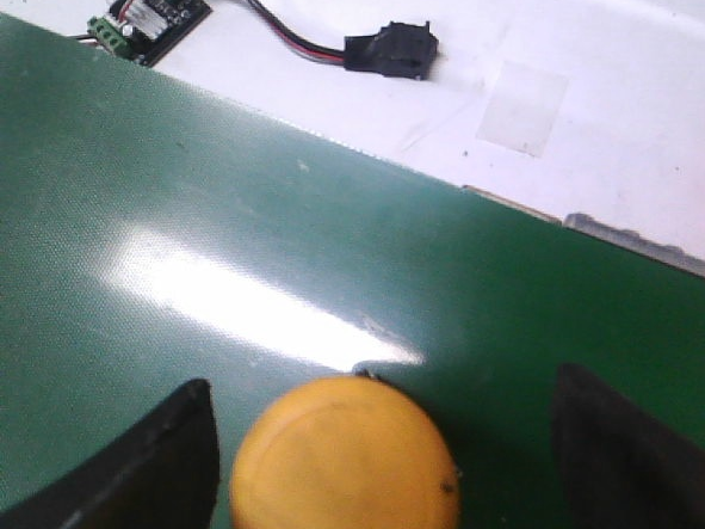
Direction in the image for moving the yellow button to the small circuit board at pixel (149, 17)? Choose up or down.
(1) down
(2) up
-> (2) up
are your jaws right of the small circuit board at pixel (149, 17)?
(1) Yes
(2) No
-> (1) Yes
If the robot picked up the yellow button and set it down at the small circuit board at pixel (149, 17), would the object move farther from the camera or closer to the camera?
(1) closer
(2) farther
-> (2) farther
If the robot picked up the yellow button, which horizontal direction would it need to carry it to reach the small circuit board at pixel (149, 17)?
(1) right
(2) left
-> (2) left
